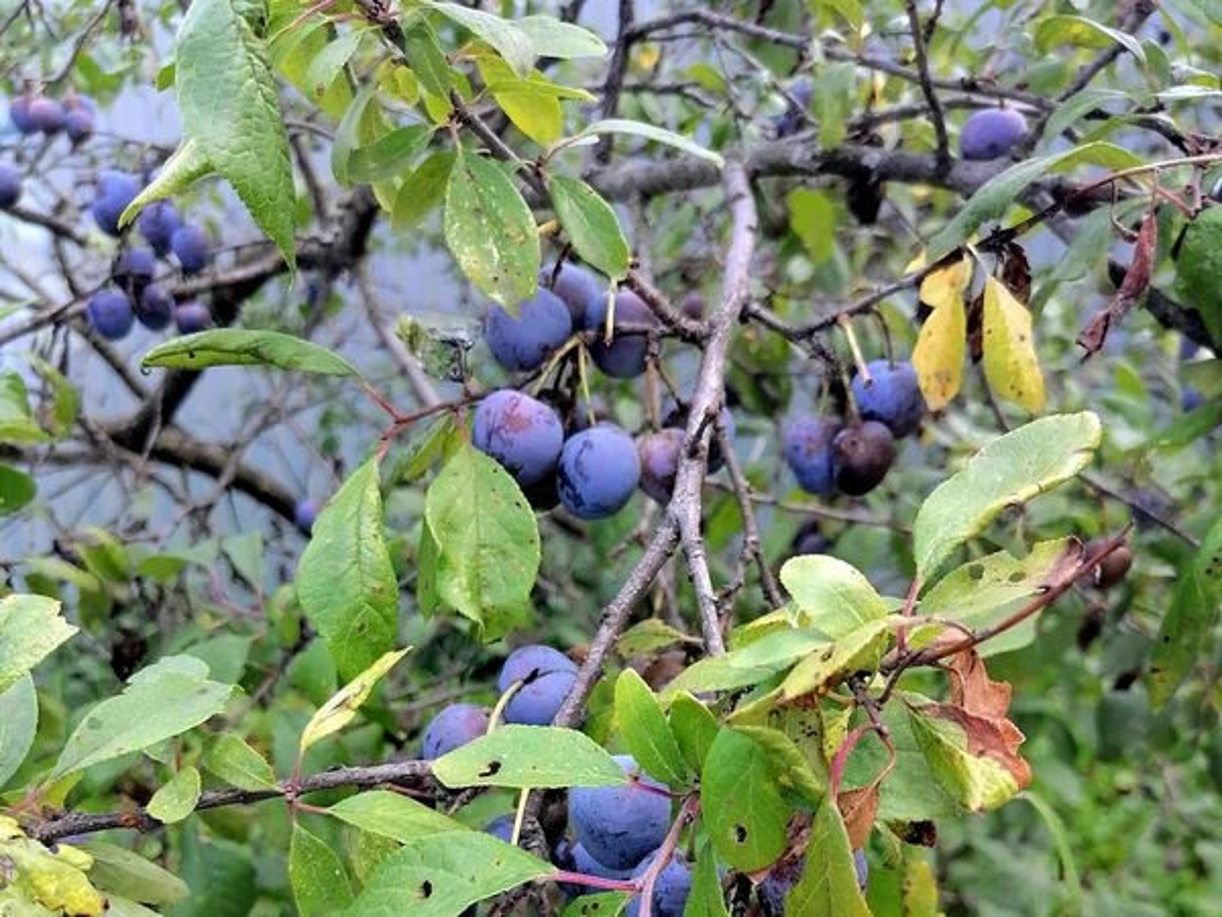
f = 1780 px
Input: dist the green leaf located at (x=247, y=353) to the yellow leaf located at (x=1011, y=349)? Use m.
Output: 0.231m
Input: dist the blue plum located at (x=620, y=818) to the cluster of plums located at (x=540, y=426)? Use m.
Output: 0.143m
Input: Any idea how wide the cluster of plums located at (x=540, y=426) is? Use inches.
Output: 3.0in
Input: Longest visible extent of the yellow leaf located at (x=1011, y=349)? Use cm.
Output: 4.2cm
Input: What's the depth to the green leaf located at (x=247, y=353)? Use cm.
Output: 48.7cm
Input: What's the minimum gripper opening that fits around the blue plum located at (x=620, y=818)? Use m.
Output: 0.023m
